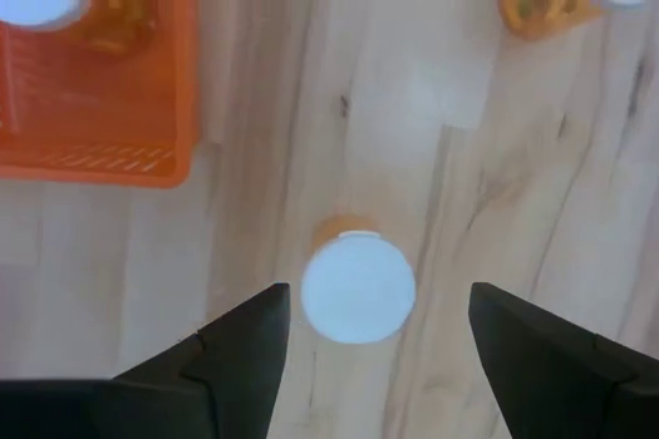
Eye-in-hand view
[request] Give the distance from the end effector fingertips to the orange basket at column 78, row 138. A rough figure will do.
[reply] Something like 7 inches.
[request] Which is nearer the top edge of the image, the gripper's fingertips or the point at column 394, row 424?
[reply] The gripper's fingertips are nearer the top of the image than the point at column 394, row 424.
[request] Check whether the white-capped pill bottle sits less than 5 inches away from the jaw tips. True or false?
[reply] true
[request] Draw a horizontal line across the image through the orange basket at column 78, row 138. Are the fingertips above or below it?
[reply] In the image, the fingertips are below the orange basket at column 78, row 138.
